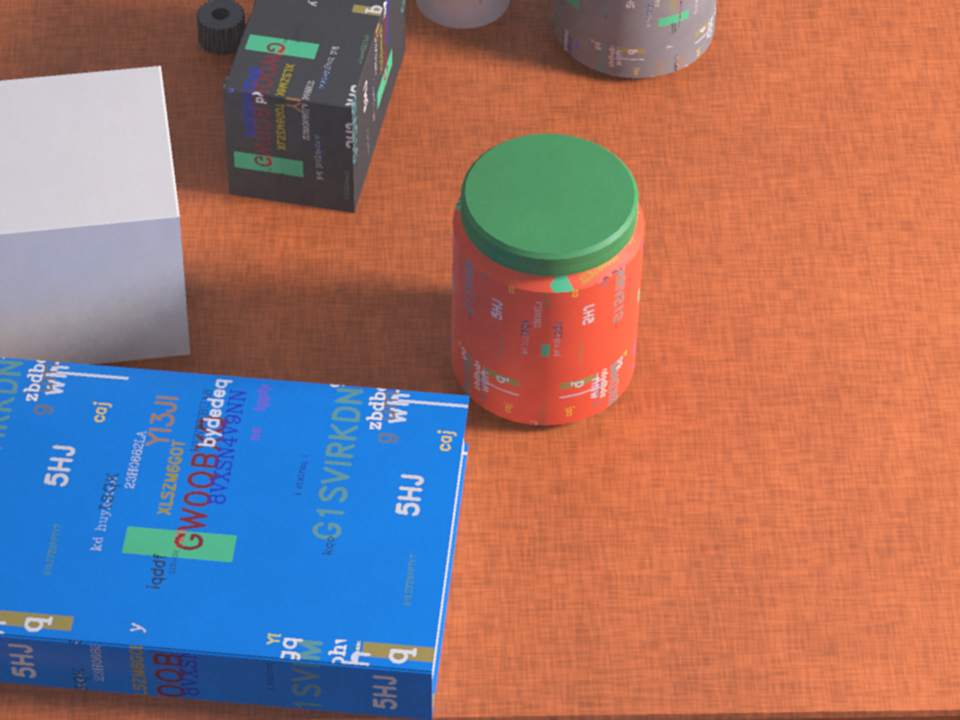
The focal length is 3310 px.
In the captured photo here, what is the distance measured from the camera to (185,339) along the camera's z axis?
1.596 metres

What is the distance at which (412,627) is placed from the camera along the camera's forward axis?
1452 mm

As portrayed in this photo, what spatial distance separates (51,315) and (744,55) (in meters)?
0.414

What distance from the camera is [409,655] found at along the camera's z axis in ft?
4.731

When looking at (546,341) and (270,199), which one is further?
(270,199)

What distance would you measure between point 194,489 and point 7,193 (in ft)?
0.552

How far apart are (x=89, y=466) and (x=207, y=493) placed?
57mm

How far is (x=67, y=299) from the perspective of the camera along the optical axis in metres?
1.564

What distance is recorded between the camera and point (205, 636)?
1447 mm

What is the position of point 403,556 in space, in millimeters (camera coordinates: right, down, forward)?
(-34, 88, 1479)

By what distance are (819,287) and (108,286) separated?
1.158 feet

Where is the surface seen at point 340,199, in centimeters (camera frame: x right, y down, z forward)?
(-7.0, -8.1, 166.5)

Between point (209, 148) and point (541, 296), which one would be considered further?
point (209, 148)

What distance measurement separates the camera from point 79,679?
1.465 metres

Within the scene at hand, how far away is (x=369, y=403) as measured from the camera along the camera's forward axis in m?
1.540

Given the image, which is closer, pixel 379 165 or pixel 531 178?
pixel 531 178

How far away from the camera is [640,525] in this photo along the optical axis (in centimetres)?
153.8
